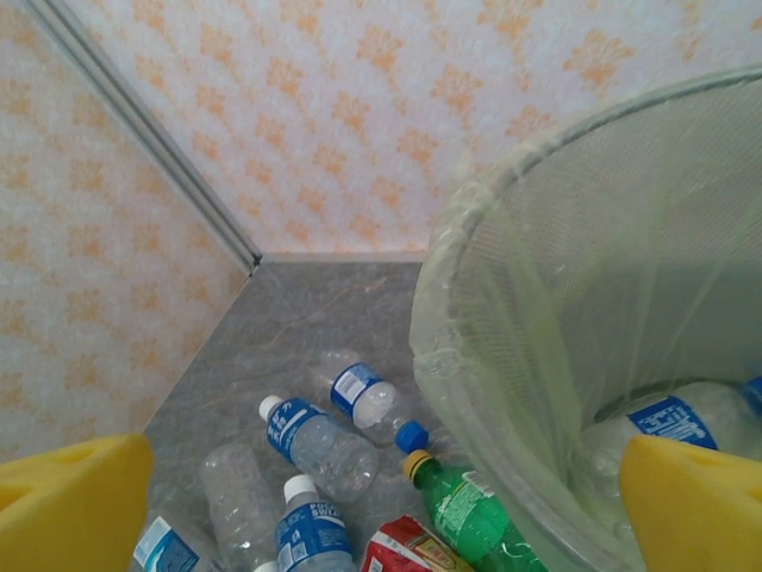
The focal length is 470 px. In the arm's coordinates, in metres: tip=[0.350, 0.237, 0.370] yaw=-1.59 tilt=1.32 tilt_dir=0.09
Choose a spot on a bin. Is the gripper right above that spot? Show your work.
Bin: at (674, 417)
Where the gripper would land: below the picture
Gap right in the picture: about 0.111 m
Gap up in the picture: about 0.147 m
Picture right, in the arm's axes = (cos(yaw), sin(yaw)) = (cos(-1.59), sin(-1.59)) = (-0.019, -1.000)
Picture up, in the arm's axes = (-sin(yaw), cos(yaw)) = (1.000, -0.019)
Move = gap right * picture right + gap up * picture up = 0.111 * (-0.019, -1.000) + 0.147 * (1.000, -0.019) = (0.145, -0.114) m
Goal = tip + move = (0.350, 0.237) + (0.145, -0.114) = (0.495, 0.123) m
Length of the move = sqrt(0.145^2 + (-0.114)^2) = 0.184 m
Lined up (within 0.02 m)? 0.184 >= 0.02, so no
